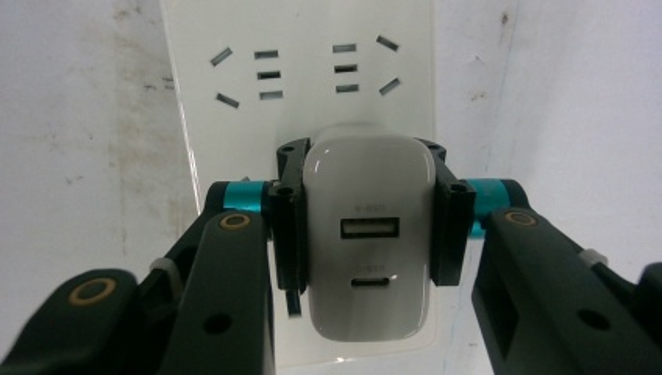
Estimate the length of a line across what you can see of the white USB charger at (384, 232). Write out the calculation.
Actual size ≈ 3.0 cm
Edges: (308, 232), (430, 232)
Size in the image = 430 − 308 = 122 px
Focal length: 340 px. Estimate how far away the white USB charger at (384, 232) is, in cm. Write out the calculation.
Depth = focal length × actual size / size in the image = 340 × 3.0 / 122 = 8.4 cm
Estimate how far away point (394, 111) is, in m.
0.115
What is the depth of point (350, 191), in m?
0.082
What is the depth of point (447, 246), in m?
0.081
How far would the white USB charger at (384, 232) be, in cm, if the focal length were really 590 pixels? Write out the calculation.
Depth = focal length × actual size / size in the image = 590 × 3.0 / 122 = 14.5 cm
